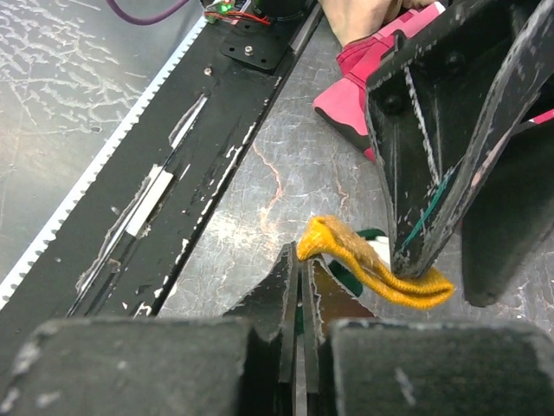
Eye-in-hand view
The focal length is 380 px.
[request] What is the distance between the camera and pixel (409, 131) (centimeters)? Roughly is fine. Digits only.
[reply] 15
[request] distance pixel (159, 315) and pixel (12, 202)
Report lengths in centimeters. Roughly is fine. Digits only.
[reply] 18
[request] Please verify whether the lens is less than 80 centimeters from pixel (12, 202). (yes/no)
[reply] yes
